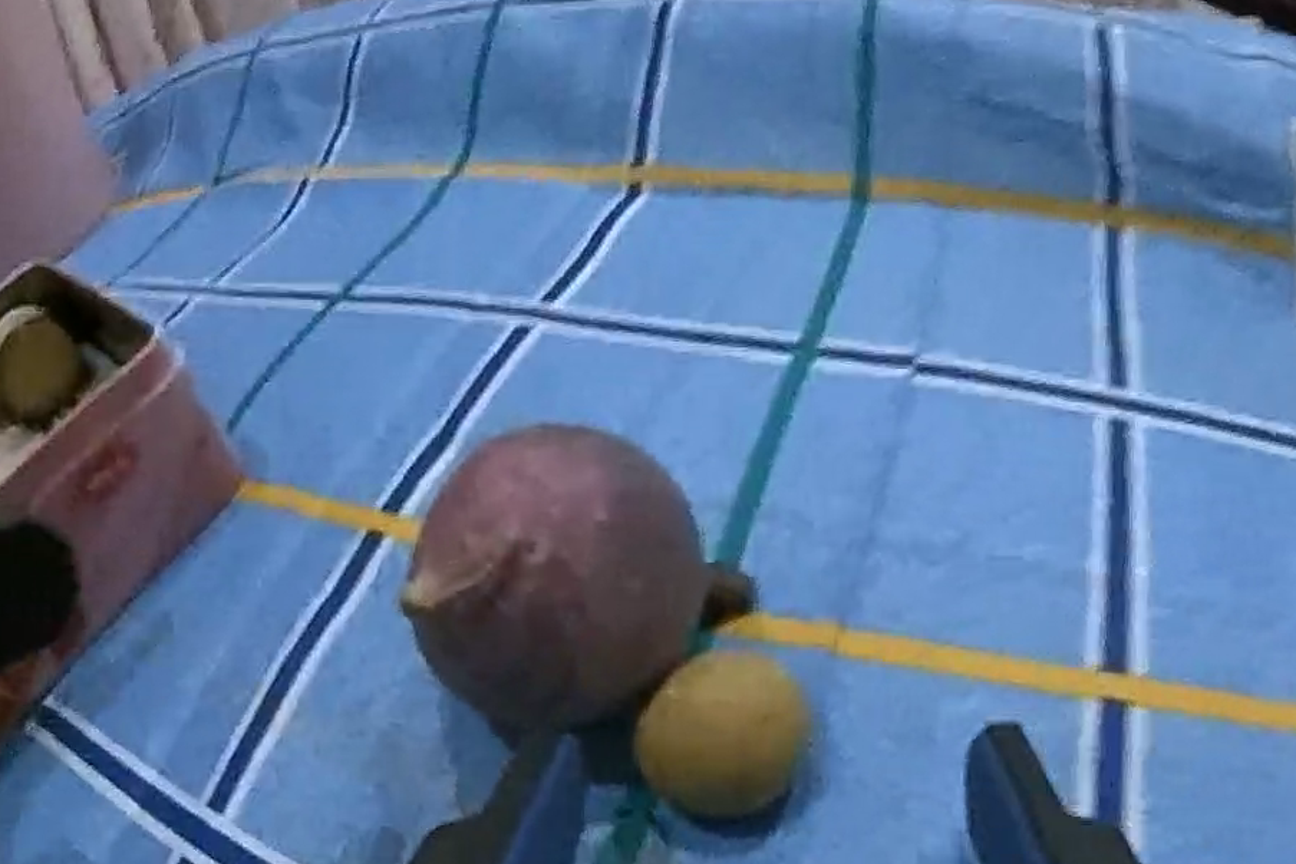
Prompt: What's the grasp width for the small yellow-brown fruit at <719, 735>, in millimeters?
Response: Best guess: 26 millimeters.

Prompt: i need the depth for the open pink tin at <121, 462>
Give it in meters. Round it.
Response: The camera is 0.16 meters from the open pink tin at <121, 462>.

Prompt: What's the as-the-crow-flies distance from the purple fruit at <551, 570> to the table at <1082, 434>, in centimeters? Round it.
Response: Straight line: 12 centimeters.

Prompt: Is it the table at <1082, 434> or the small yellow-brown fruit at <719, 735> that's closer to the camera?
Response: The nearer one is the small yellow-brown fruit.

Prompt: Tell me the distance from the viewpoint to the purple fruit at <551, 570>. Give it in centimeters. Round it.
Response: 12 centimeters or so.

